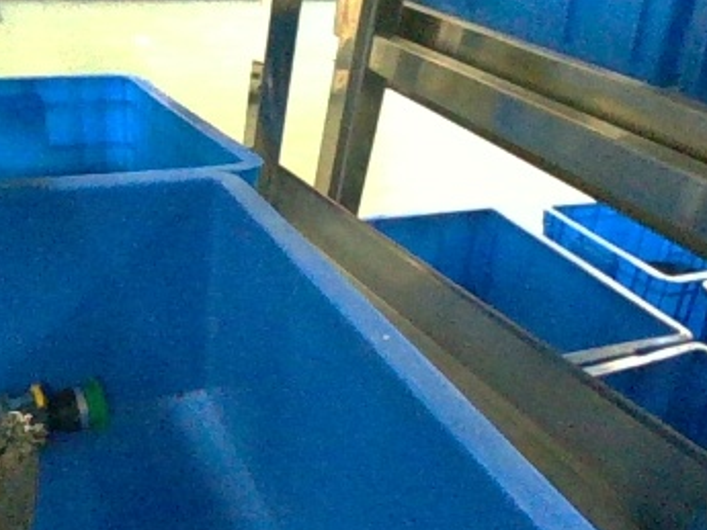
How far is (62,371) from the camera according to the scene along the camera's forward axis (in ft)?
1.808

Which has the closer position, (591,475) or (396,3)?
(591,475)

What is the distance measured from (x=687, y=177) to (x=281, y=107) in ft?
1.756

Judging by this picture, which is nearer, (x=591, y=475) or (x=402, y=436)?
(x=402, y=436)

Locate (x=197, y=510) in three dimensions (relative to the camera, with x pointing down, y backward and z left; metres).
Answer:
(0.150, -0.497, 0.095)

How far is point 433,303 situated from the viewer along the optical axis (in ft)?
2.496

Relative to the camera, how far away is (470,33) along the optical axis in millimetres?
882

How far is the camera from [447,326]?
74.0cm

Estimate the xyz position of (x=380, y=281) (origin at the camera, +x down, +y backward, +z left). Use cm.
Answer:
(1.6, -83.7, -2.6)

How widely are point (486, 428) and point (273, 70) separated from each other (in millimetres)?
740

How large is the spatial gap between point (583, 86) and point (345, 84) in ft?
1.105

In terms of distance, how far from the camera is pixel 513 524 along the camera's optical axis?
27.1 cm

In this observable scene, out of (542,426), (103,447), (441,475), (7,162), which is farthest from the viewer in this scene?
(7,162)

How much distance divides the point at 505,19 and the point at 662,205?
16.22 inches

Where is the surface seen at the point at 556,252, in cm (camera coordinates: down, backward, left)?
(-2.0, -137.0, -33.0)

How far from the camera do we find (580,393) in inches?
23.71

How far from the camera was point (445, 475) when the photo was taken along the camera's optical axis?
0.308 meters

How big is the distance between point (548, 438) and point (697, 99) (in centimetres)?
31.2

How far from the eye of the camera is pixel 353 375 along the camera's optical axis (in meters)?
0.377

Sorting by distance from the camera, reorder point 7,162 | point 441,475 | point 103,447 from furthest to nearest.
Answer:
point 7,162
point 103,447
point 441,475

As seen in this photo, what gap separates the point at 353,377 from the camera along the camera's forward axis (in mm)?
377

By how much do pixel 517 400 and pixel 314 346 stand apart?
0.954 ft

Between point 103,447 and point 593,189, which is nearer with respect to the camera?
point 103,447
